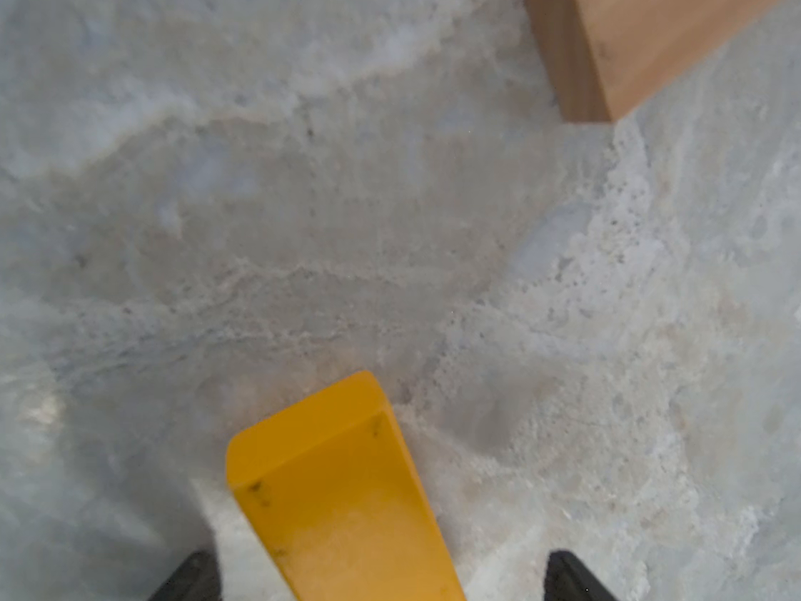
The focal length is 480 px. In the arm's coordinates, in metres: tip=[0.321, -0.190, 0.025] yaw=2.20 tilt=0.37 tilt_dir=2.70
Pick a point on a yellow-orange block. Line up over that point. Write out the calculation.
Yellow-orange block: at (346, 530)
Where the gripper would land: (384, 569)
Offset right in the picture ≈ -0.009 m
Offset up in the picture ≈ 0.015 m
Picture right, in the arm's axes = (cos(yaw), sin(yaw)) = (cos(2.20), sin(2.20)) = (-0.589, 0.808)
Picture up, in the arm's axes = (-sin(yaw), cos(yaw)) = (-0.808, -0.589)
Move = offset right * picture right + offset up * picture up = -0.009 * (-0.589, 0.808) + 0.015 * (-0.808, -0.589) = (-0.007, -0.016) m
Target = tip + move = (0.321, -0.190) + (-0.007, -0.016) = (0.314, -0.206) m
Distance to move = sqrt((-0.007)^2 + (-0.016)^2) = 0.017 m
Already lined up (within 0.02 m)? 0.017 < 0.02, so yes
